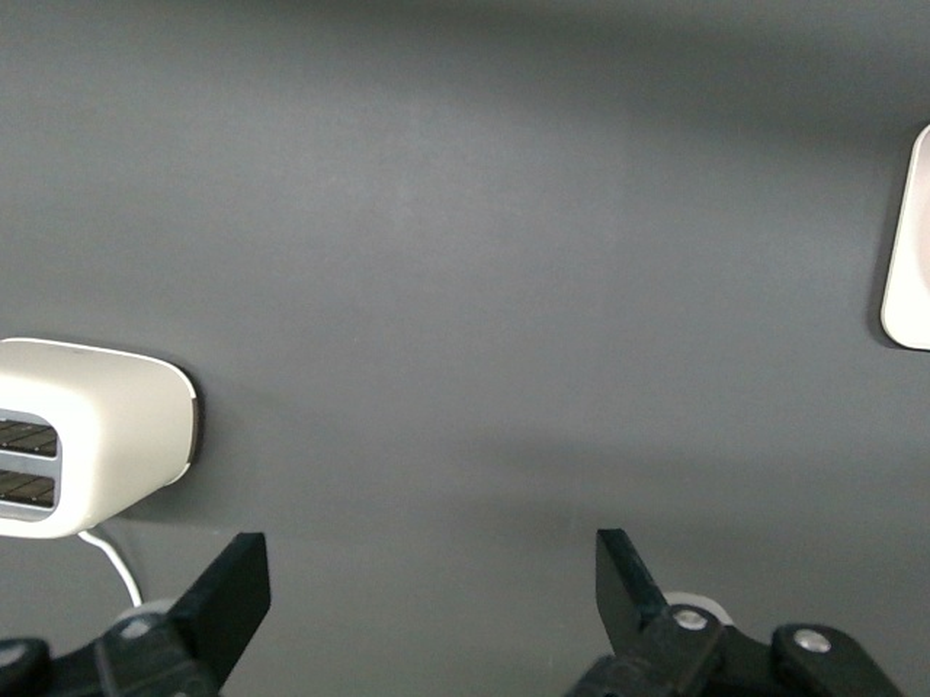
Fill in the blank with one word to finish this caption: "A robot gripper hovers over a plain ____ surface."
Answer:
Gray
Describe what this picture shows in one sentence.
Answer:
Two black gripper fingers reach over a plain gray surface with a white two-slot toaster at the left and part of a white, round-cornered object at the right edge.
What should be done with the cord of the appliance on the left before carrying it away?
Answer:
Make sure it's unplugged
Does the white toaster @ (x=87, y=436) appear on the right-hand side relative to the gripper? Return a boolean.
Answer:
False
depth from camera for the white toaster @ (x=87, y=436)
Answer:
About 43.2 cm.
